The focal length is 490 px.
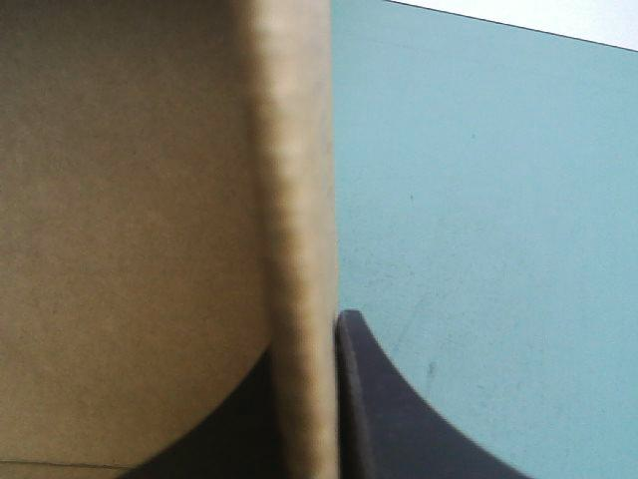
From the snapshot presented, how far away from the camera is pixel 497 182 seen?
44.6cm

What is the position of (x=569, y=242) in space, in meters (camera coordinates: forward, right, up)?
(0.427, 0.217, -0.023)

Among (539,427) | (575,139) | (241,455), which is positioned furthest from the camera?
(575,139)

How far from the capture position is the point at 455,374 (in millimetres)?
386

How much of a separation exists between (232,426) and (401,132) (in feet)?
1.365

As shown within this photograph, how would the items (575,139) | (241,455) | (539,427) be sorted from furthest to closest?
(575,139) > (539,427) > (241,455)

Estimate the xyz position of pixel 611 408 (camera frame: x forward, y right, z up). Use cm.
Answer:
(38.0, 22.5, -14.7)

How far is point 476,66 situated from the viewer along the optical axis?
0.491m

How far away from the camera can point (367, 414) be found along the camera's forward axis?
0.076 metres

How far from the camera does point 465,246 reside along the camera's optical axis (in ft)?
1.391

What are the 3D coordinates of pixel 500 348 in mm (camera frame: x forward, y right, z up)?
(394, 146, -105)

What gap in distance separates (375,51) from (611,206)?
0.858ft

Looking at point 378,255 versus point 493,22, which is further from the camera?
point 493,22

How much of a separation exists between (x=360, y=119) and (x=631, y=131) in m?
0.255

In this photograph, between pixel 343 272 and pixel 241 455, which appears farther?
pixel 343 272

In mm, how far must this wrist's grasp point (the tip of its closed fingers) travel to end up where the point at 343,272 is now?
292

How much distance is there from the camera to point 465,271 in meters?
0.416

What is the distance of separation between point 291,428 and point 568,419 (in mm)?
380

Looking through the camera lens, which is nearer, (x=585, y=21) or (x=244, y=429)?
(x=244, y=429)

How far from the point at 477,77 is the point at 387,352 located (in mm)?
281

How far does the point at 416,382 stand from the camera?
384mm

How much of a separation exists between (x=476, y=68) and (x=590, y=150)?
0.433ft

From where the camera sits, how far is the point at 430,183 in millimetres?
445

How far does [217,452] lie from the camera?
6.4 cm

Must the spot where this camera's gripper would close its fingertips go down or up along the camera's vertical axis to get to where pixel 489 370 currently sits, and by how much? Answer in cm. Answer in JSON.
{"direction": "down", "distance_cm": 8.9}

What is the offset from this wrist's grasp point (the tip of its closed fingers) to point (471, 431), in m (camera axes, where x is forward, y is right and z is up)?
(0.250, 0.113, -0.129)

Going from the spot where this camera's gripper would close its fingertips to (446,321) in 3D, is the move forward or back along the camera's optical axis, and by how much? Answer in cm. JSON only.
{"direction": "forward", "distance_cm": 27.9}
